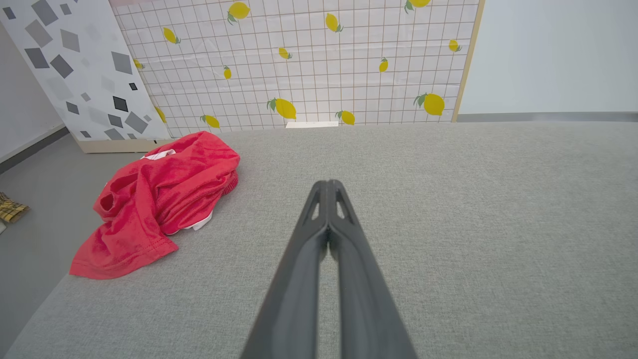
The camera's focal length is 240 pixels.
**To grasp the red garment at column 160, row 195, what opening width is needed?**
9.5 centimetres

**Give me the range from the camera to the red garment at column 160, row 195.**
28.3 centimetres

